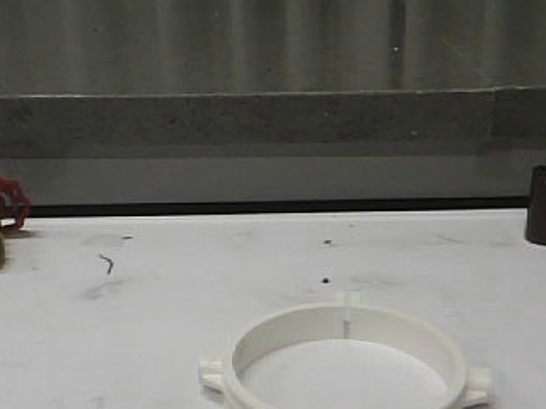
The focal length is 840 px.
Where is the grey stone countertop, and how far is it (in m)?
(381, 69), 1.251 m
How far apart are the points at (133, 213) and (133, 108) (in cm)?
8.7
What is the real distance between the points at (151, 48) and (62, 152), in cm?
72.1
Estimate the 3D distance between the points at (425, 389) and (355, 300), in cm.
10.6
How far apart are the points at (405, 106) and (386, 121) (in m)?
0.017
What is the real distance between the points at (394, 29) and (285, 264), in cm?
80.0
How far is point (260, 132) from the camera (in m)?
0.628
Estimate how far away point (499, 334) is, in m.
0.481
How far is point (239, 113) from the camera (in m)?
0.622
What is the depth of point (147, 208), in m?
0.665
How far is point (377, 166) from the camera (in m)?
0.655
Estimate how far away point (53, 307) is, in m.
0.521
